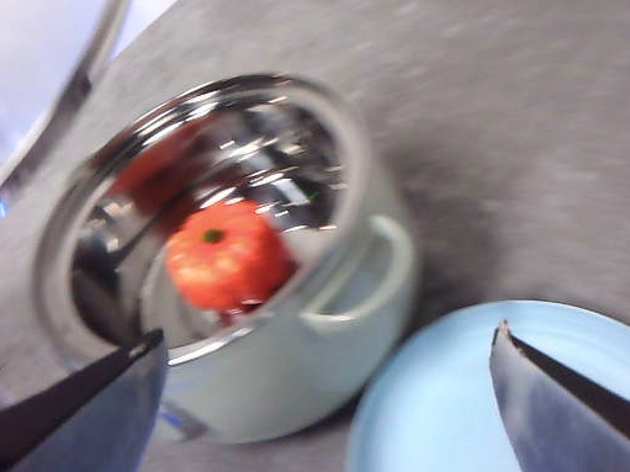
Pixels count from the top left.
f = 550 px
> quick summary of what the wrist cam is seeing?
A blurry view of a pale green pot with a shiny metal interior holding an orange-red pumpkin-like item, beside a light blue plate on a grey surface, with two gripper fingers at the bottom.
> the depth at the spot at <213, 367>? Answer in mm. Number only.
289
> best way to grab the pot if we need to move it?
Grip it firmly by the side handle or rim and keep it level so nothing tips out.
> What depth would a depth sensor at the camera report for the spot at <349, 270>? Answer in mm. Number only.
300
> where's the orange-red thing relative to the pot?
It's inside the pot.
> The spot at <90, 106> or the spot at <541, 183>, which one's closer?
spot at <541, 183>
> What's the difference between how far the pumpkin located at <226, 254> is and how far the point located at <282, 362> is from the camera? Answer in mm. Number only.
55
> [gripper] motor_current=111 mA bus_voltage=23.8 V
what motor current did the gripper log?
111 mA
